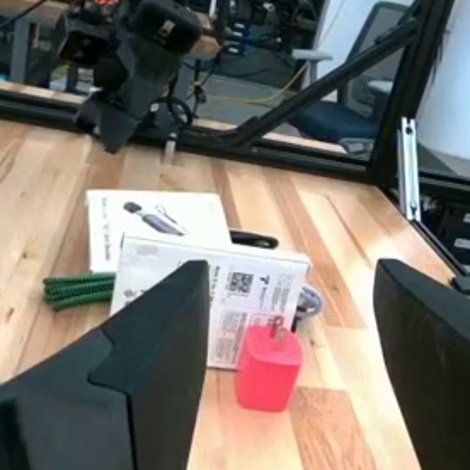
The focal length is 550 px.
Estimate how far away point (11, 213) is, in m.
0.495
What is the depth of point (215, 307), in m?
0.338
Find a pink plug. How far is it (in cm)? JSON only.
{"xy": [271, 356], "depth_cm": 32.3}
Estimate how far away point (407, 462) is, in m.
0.328
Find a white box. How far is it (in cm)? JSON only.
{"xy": [256, 276], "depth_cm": 33.1}
